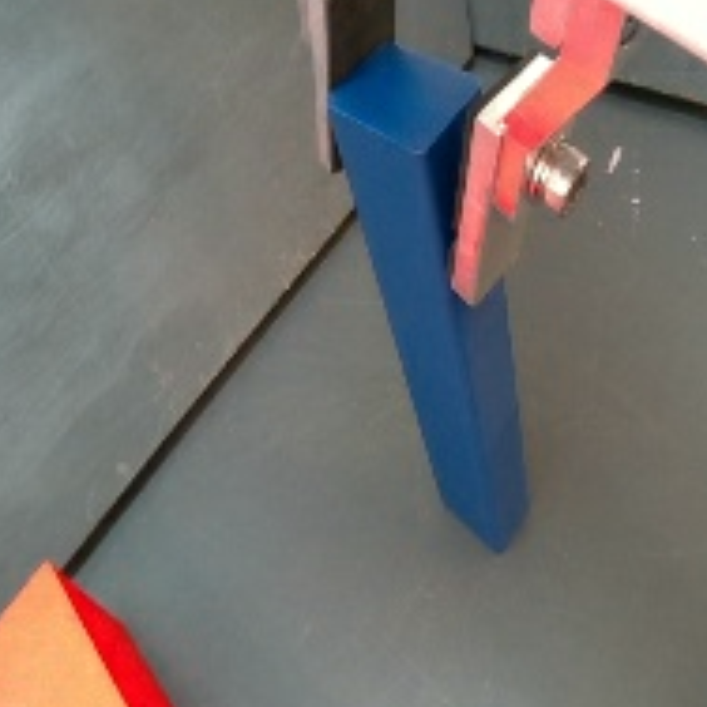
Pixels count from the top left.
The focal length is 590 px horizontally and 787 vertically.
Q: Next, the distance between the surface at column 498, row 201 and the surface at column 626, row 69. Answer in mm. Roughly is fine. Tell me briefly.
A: About 258 millimeters, straight-line.
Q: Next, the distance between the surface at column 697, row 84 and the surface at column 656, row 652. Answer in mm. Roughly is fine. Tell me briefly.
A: About 220 millimeters, straight-line.
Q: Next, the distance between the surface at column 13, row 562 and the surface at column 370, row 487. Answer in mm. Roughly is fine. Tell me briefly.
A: About 167 millimeters, straight-line.
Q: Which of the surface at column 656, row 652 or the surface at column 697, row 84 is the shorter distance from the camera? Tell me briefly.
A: The surface at column 656, row 652.
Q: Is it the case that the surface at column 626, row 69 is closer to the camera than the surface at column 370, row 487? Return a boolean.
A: False
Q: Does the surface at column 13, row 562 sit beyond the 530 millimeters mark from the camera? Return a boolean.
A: False
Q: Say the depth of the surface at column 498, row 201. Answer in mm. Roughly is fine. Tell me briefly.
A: Maybe 115 millimeters.
